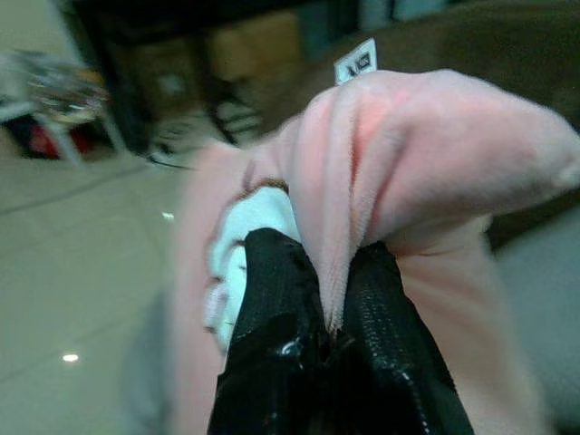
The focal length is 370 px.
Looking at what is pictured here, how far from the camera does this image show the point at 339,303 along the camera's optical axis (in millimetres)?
67

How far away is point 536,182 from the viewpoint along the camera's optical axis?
6.5cm

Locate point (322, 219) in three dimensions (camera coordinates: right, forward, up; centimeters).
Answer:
(0.6, 7.1, -0.1)

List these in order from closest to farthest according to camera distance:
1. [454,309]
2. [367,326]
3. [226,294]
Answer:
1. [367,326]
2. [454,309]
3. [226,294]

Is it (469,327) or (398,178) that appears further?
(469,327)

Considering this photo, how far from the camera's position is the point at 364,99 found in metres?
0.075

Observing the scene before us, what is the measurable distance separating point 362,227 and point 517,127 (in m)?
0.032

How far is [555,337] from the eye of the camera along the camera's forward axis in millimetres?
325

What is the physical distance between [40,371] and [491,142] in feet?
4.063

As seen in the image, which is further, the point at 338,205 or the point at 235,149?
the point at 235,149

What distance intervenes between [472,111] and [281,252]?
45 millimetres

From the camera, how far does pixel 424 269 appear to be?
0.103 meters

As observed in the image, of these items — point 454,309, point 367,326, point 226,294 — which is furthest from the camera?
point 226,294

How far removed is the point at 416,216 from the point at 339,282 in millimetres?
20

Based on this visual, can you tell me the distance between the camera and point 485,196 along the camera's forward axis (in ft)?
0.219

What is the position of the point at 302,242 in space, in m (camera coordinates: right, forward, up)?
(0.002, 0.078, -0.006)

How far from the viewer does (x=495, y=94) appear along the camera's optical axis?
0.224ft

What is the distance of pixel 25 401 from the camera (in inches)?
36.70

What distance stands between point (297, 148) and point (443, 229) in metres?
0.039

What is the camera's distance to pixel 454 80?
0.237 feet

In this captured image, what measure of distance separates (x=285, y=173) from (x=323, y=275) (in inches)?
1.64

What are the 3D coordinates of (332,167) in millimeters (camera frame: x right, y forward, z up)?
(8, 70, 9)

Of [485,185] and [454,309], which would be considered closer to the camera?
[485,185]
